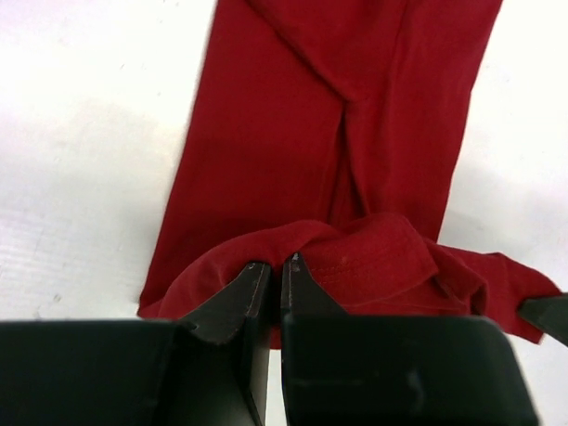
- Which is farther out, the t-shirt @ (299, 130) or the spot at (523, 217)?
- The spot at (523, 217)
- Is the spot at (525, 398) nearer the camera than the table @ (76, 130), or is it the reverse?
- The spot at (525, 398)
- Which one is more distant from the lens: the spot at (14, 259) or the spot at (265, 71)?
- The spot at (265, 71)
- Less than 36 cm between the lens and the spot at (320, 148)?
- Yes
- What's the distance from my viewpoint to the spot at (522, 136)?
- ~36.3 cm
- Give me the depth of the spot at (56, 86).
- ~21.4 cm
